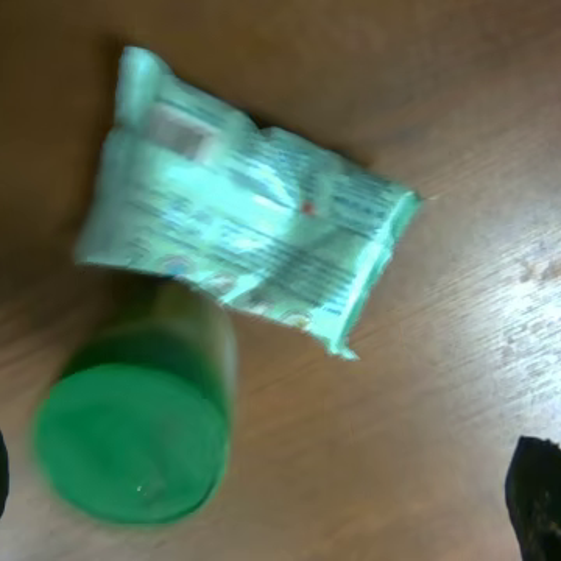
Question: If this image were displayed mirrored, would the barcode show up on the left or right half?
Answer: Right.

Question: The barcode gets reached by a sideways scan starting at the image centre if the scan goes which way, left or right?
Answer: Left.

